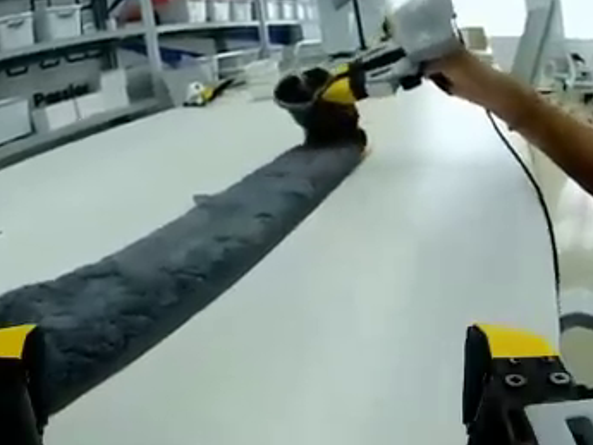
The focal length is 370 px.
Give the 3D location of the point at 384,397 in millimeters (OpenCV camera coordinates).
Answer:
(45, 87, 162)

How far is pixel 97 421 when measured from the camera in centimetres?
15.2

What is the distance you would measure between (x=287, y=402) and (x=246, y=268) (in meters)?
0.13

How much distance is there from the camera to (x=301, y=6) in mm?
4167

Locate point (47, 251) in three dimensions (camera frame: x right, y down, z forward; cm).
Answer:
(-26.8, 4.1, 33.1)

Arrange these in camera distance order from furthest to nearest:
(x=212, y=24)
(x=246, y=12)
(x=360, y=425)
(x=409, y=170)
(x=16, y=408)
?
(x=246, y=12) → (x=212, y=24) → (x=409, y=170) → (x=360, y=425) → (x=16, y=408)

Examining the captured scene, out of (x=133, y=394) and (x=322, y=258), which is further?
(x=322, y=258)

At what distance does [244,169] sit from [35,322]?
1.215 feet

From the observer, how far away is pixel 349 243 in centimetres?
29.9

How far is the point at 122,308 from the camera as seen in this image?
20.8 cm

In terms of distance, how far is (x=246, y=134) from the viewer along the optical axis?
28.32 inches

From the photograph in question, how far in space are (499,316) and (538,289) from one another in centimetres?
4.3

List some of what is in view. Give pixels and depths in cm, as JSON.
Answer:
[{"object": "towel", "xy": [160, 272], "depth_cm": 24.1}, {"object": "bench", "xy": [299, 414], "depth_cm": 16.0}]

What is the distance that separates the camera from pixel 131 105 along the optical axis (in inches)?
89.79

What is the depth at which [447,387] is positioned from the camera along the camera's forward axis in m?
0.16

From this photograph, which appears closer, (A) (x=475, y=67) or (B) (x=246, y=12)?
(A) (x=475, y=67)

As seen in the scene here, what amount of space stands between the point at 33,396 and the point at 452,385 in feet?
0.58

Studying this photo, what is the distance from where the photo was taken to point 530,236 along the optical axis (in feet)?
0.85
